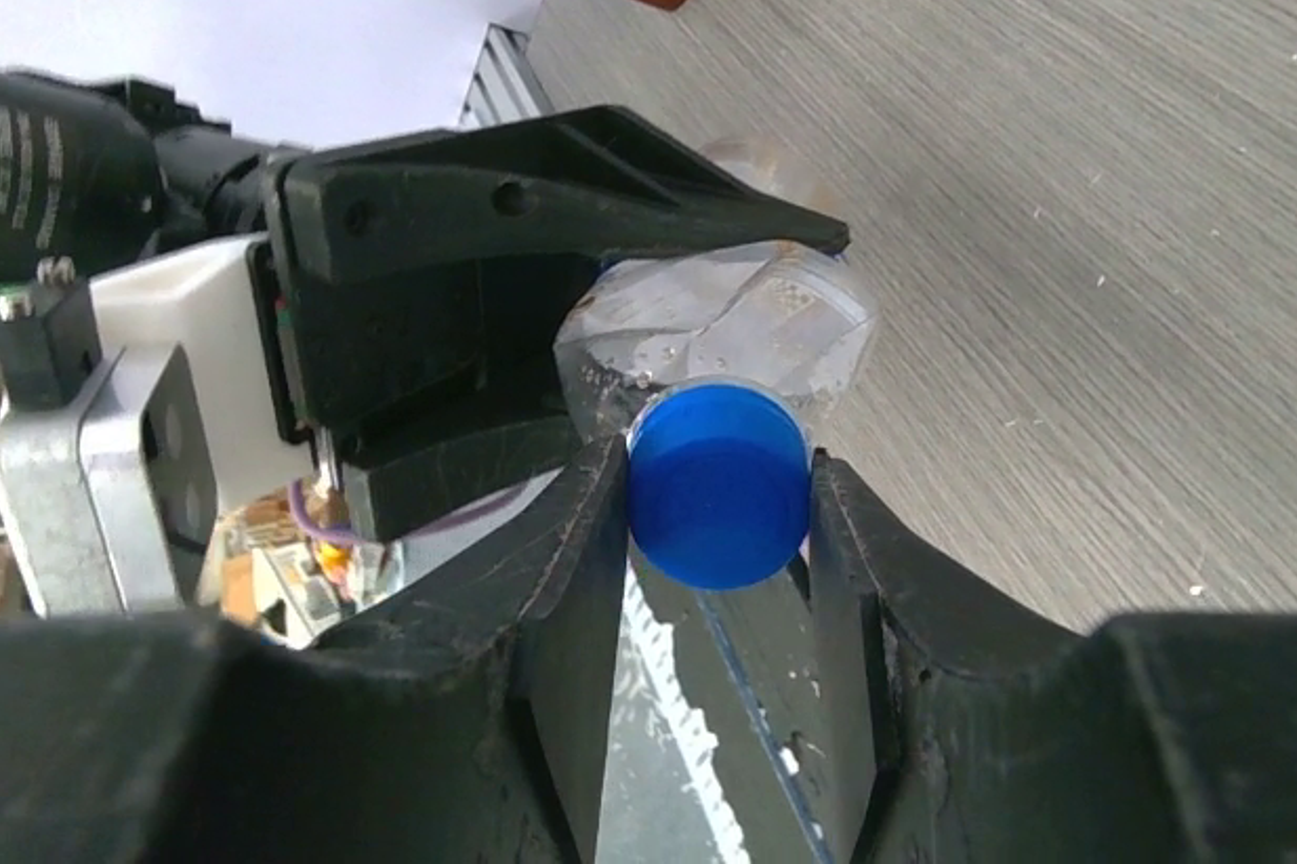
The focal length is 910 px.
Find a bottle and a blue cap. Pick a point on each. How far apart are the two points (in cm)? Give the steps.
Bottle: at (709, 347), depth ~ 20.9 cm
Blue cap: at (722, 453), depth ~ 13.7 cm
Gap across the image ~ 1.7 cm
Depth gap = 20.9 - 13.7 = 7.2 cm
Total distance = sqrt(gap across the image**2 + depth gap**2) = sqrt(1.7**2 + 7.2**2) = 7.4 cm
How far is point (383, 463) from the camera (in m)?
0.20
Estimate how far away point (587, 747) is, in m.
0.11
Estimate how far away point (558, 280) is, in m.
0.25
